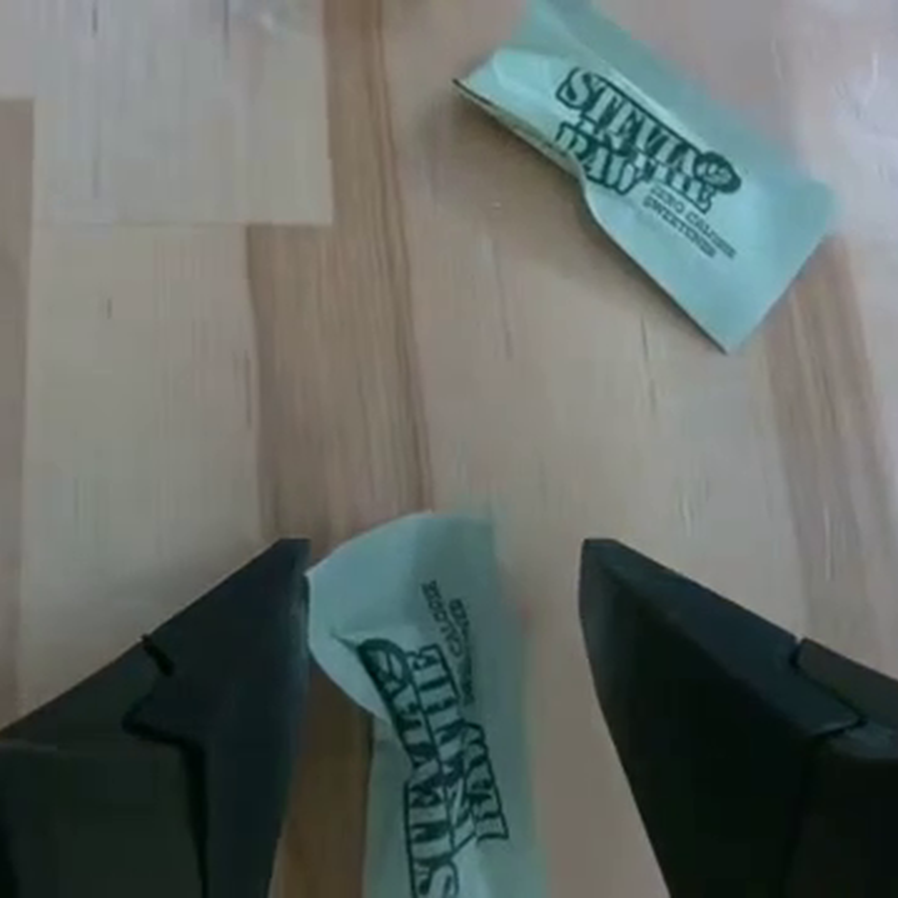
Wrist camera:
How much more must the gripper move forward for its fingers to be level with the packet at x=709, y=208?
about 38mm
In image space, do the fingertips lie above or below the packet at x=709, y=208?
below
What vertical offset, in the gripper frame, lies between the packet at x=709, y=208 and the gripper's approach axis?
up 45mm
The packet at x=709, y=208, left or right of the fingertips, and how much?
right 41mm
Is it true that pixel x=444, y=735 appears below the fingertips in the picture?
yes
